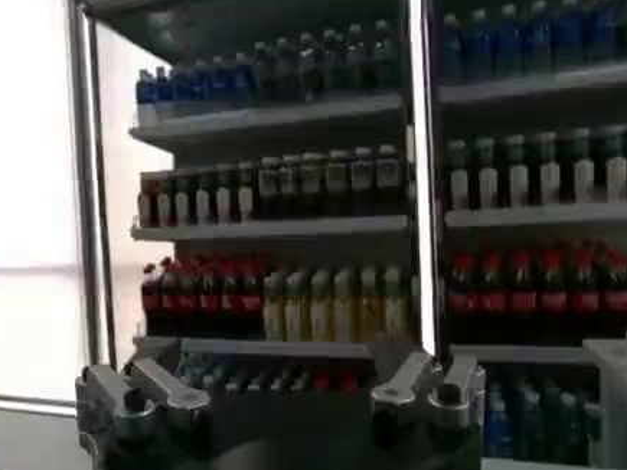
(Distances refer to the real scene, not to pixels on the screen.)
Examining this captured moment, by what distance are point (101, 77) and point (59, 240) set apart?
2.797 feet

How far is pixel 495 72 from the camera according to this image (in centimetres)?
136.5

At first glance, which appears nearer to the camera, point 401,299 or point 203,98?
point 401,299

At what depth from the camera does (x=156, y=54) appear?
5.835ft

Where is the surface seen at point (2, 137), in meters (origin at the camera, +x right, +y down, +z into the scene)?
(-1.673, -0.525, 2.407)

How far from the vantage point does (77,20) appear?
225.4 centimetres

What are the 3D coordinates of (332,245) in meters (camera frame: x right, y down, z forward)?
(0.062, 0.039, 1.729)

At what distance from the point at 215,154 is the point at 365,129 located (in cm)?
59.0

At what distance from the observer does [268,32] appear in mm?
1674

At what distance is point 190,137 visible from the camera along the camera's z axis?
1592 mm

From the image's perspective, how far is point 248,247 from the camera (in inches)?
69.62

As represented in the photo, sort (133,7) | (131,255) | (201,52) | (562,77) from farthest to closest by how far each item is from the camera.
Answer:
(131,255), (201,52), (133,7), (562,77)

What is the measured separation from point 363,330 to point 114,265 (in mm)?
1436

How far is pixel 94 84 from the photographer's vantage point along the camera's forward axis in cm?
146.7

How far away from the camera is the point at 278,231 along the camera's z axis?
1.443m

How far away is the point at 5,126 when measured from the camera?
2398 millimetres

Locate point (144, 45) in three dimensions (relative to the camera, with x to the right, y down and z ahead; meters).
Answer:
(-0.616, -0.690, 1.696)

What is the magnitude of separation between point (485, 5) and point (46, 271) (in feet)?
7.528

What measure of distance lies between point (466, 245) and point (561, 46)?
590 millimetres

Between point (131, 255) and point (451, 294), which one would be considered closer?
point (451, 294)

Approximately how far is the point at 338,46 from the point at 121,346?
5.656 ft

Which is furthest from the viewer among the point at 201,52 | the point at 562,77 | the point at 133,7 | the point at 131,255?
the point at 131,255

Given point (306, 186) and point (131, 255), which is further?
point (131, 255)
